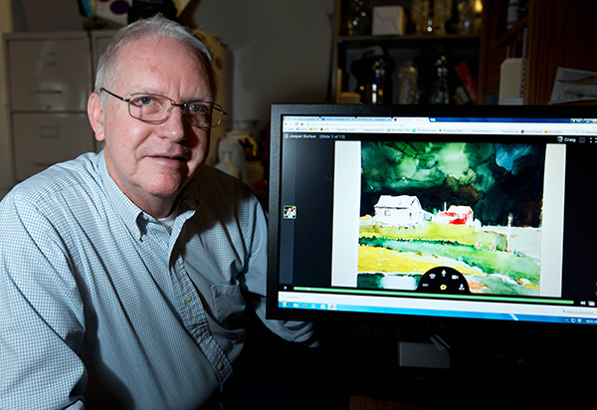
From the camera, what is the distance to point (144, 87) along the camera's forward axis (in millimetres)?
813

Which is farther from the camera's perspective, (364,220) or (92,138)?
(92,138)

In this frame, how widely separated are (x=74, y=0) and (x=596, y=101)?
7.82 ft

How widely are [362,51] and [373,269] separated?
205 centimetres

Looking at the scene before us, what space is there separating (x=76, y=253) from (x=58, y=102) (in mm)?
1944

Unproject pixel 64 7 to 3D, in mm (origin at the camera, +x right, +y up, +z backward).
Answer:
(-1201, 1012, -2445)

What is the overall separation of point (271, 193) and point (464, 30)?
6.46 feet

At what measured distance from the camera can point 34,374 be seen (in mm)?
638

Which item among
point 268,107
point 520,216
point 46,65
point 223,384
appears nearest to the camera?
point 520,216

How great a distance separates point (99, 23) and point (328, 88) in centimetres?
127

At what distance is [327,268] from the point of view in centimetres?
77

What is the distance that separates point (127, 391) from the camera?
78 cm

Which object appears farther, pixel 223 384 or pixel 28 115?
pixel 28 115

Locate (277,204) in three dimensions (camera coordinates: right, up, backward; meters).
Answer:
(-0.03, 0.00, -0.78)

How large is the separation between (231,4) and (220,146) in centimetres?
92

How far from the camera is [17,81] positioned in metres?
2.44

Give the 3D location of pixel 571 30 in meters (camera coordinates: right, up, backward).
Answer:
(0.66, 0.42, -1.16)

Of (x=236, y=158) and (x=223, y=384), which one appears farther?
(x=236, y=158)

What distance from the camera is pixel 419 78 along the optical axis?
2463 mm

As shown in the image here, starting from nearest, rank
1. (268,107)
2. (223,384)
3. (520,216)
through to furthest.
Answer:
(520,216) → (223,384) → (268,107)

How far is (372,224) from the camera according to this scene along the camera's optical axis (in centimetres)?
76

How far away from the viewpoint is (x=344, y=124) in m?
0.76

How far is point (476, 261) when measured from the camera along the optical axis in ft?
2.47
